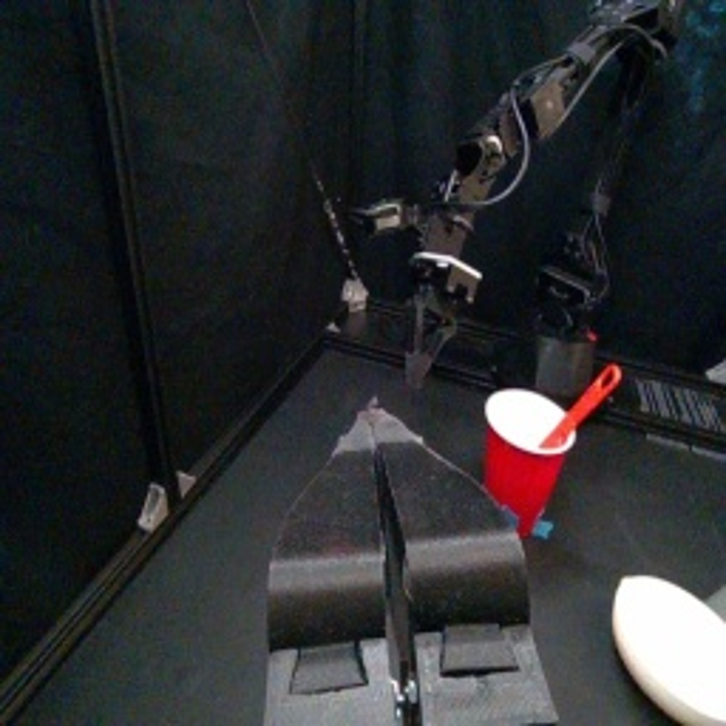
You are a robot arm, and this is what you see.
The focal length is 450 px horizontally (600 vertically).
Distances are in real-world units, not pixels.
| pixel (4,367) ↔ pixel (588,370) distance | 74.4cm |
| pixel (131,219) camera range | 41.1cm |
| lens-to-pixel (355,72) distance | 87.0cm |
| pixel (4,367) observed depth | 33.1cm |
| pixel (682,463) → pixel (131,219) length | 73.3cm |
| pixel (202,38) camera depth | 48.4cm |
